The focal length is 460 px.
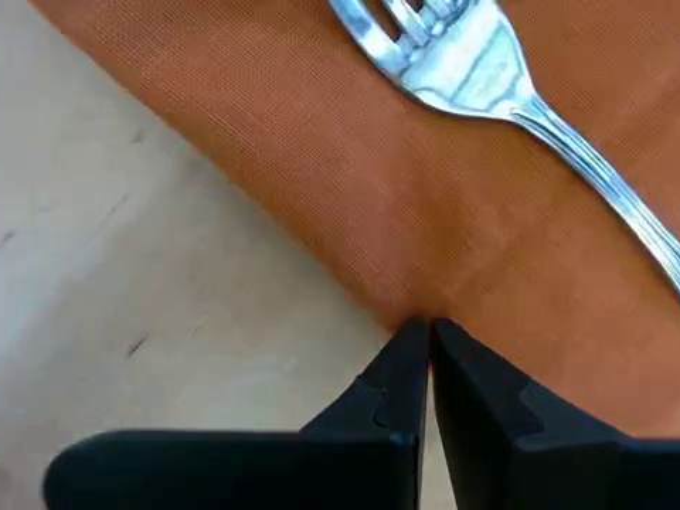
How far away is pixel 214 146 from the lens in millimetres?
94

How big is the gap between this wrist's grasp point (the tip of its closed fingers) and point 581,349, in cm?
4.6

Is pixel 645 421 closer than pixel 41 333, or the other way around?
pixel 41 333

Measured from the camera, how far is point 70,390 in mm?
102

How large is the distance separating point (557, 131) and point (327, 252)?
2.37 inches

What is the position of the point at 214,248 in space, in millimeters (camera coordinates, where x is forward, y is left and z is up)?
(103, 27, 1)

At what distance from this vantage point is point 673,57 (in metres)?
0.103

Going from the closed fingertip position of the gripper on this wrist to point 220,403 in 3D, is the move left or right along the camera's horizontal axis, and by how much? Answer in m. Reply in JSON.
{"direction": "left", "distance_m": 0.045}

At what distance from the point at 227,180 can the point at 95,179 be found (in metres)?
0.026

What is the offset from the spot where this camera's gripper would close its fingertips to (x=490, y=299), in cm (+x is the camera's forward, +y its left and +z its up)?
(0.1, -1.9, 0.9)

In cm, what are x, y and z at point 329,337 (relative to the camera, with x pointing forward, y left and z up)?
(11.0, 0.2, -2.0)

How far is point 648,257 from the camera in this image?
11.3cm

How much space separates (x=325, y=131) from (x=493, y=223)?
0.146 ft

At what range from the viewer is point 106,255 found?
99 millimetres

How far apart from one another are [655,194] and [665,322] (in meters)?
0.035

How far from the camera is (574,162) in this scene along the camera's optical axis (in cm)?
10.5

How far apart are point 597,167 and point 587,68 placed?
23mm

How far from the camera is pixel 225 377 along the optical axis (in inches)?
4.20

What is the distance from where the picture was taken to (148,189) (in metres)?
0.098

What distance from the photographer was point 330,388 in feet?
0.364

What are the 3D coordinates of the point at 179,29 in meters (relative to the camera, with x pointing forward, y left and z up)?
(0.090, 0.031, 0.043)

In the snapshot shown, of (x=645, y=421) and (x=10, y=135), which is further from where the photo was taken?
(x=645, y=421)

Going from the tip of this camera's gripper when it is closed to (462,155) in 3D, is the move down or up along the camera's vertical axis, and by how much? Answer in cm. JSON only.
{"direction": "up", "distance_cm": 4.3}

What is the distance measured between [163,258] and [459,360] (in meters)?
0.065
